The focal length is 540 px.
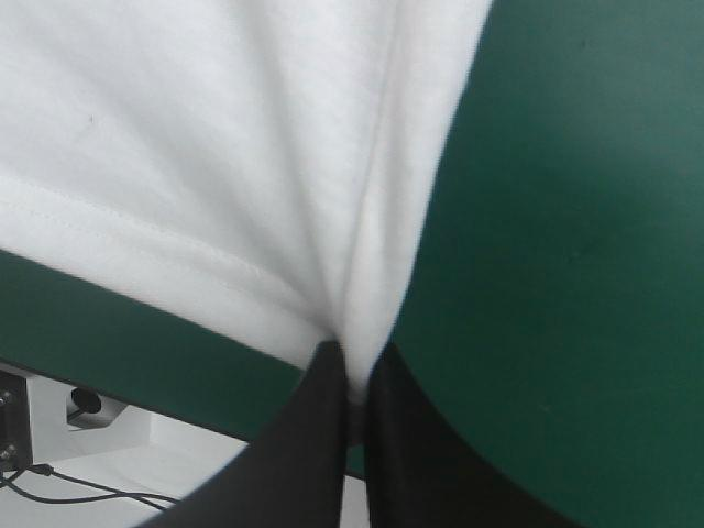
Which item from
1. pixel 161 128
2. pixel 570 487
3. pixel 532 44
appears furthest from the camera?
pixel 570 487

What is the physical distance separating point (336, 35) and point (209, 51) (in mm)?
32

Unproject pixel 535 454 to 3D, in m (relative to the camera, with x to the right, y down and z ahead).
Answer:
(0.056, 0.066, 0.166)

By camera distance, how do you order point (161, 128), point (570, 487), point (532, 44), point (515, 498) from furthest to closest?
point (570, 487), point (161, 128), point (532, 44), point (515, 498)

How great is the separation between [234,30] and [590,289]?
0.11m

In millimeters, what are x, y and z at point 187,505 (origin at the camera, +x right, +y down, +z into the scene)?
(-19, 31, 63)

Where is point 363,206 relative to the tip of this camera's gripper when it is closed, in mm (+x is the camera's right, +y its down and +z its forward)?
(2, -40, 8)

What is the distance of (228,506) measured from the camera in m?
0.06

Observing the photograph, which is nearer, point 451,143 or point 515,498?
point 515,498

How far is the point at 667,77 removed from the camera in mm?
116

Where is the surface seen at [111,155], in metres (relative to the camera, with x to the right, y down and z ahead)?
(-0.065, -0.022, 0.148)

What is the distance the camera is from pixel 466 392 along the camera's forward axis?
0.529ft

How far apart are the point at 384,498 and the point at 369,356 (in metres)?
0.04

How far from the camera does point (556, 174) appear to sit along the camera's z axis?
0.13m

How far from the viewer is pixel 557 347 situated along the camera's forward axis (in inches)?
5.87

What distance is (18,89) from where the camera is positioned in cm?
14.6

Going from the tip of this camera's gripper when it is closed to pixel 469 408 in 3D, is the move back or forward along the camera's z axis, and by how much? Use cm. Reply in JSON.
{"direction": "forward", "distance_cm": 4.1}

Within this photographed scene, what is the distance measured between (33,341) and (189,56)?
0.12 metres

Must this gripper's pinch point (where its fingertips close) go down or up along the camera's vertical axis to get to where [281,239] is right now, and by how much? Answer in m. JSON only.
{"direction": "up", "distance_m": 0.032}

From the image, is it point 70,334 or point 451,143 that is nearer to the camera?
point 451,143

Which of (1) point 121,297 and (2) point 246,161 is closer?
(2) point 246,161

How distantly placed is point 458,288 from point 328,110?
59 mm

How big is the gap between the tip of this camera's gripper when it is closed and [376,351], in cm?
1.4

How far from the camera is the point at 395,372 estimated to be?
102 mm

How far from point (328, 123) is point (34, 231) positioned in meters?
0.09

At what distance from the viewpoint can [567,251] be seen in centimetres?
13.7

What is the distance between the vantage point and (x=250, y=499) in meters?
0.06
